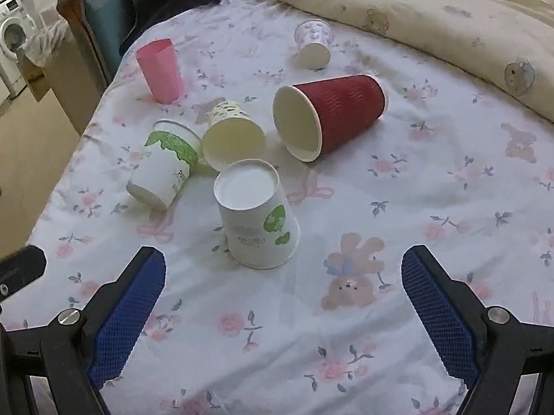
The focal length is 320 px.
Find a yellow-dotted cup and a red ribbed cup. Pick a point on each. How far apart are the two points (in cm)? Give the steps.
Yellow-dotted cup: at (233, 135), depth: about 34.3 cm
Red ribbed cup: at (332, 111), depth: about 33.2 cm
Gap in the image plane: about 10.8 cm
Depth gap = 34.3 - 33.2 = 1.1 cm
Straight-line distance = sqrt(gap in the image plane^2 + depth gap^2) = sqrt(10.8^2 + 1.1^2) = 10.9 cm
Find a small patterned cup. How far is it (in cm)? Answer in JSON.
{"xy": [314, 44], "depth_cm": 49.2}
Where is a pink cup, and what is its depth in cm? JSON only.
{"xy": [160, 68], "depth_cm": 46.2}
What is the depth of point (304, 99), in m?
0.320
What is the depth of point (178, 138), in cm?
33.0
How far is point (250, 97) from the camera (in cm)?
48.3
